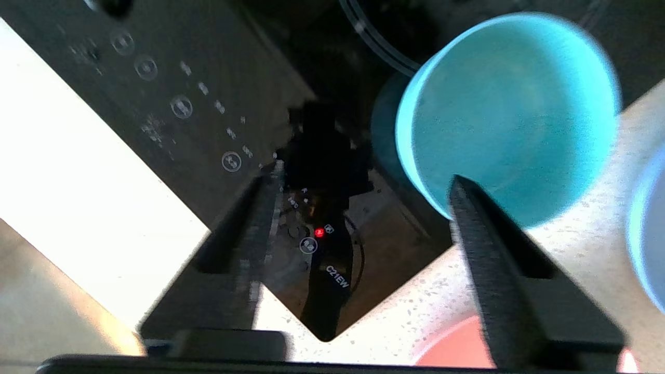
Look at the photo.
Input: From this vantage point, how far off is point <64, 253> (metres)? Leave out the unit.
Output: 0.225
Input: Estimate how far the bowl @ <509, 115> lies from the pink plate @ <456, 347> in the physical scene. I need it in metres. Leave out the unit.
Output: 0.175
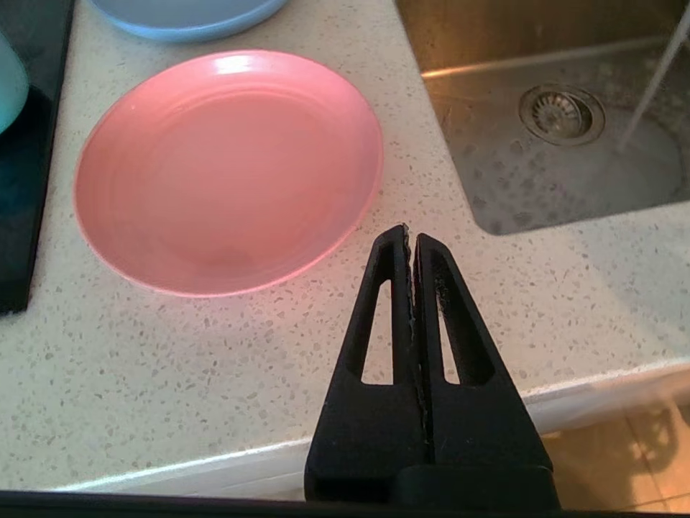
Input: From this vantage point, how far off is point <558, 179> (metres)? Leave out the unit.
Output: 0.571
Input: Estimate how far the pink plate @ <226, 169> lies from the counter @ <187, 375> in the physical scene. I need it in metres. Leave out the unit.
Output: 0.154
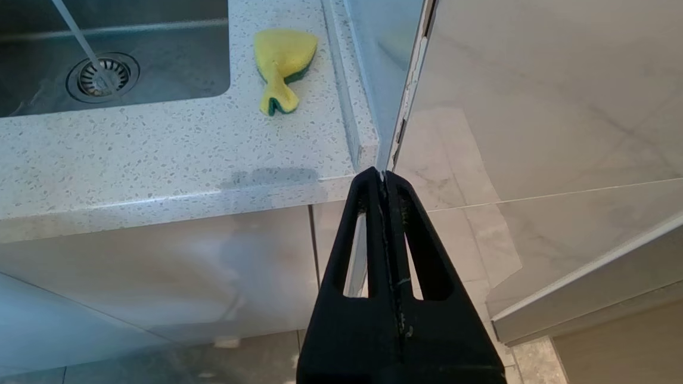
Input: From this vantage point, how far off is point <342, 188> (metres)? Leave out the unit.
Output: 0.325
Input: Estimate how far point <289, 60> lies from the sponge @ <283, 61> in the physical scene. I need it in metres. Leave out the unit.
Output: 0.005
